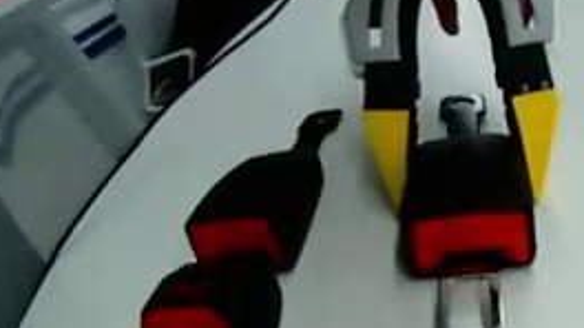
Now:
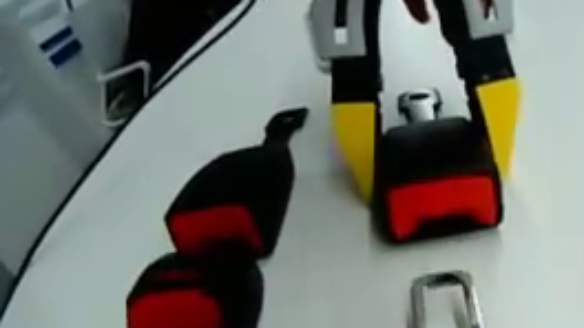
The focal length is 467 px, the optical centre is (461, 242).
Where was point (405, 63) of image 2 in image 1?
[445, 67]
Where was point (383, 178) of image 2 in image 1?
[413, 191]
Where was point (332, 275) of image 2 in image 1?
[353, 293]
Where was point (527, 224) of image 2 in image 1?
[560, 238]
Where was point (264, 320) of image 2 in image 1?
out of view
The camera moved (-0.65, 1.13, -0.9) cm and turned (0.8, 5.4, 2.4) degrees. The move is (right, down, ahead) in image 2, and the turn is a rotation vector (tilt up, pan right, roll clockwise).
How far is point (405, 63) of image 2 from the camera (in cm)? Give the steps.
In image 1: (445, 67)
Lens distortion: too large to triangulate
Depth by eye ≈ 36.6 cm
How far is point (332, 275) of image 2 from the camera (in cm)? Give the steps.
In image 1: (353, 293)
Lens distortion: small
Without the rotation = (353, 293) rotated by (-0.8, -5.4, -2.4) degrees = (308, 307)
Disparity in y = 307 - 275 = 32 px
Pixels from centre = 307 - 242 = 65 px
Depth = (focal length * move down - pixels from centre * move ahead) / disparity = (467 * 1.13 - 65 * (-0.9)) / 32 = (527.71 - (-58.5)) / 32 = 586.21 / 32 = 18.3 cm
